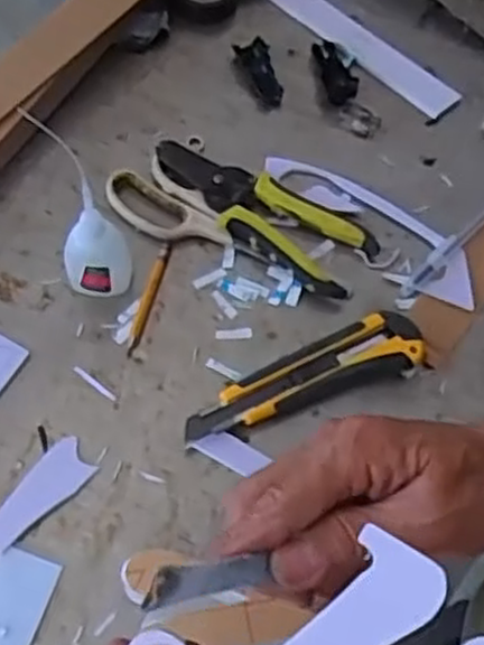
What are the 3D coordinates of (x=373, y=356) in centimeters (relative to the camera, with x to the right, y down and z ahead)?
(8.6, 2.2, 55.8)

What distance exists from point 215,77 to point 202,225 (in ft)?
0.497

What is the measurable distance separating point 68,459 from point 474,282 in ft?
1.002

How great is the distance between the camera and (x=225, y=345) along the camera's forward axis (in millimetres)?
572

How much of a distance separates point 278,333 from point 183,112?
0.658 feet

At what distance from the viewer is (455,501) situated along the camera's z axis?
326 millimetres

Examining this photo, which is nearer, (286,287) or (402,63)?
(286,287)

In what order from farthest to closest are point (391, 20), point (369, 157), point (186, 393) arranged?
1. point (391, 20)
2. point (369, 157)
3. point (186, 393)

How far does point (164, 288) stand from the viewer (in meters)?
0.584

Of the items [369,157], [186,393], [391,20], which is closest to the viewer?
[186,393]

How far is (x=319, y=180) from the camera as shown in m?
0.635

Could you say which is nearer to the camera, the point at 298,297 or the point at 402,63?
the point at 298,297

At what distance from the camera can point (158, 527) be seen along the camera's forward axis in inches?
20.27

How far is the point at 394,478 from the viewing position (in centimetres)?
33.5

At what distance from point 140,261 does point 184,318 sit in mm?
57

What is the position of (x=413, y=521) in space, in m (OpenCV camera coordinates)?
(0.064, 0.075, 0.324)

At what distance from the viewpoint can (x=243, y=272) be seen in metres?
0.600

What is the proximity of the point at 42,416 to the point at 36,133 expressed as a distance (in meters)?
0.221

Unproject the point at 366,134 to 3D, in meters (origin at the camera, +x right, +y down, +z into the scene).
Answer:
(0.097, -0.146, 0.659)

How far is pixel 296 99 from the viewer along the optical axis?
0.667 metres

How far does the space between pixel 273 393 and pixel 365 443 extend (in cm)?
21.1

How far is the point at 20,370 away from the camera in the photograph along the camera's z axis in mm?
556

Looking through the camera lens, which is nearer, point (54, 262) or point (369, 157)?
point (54, 262)
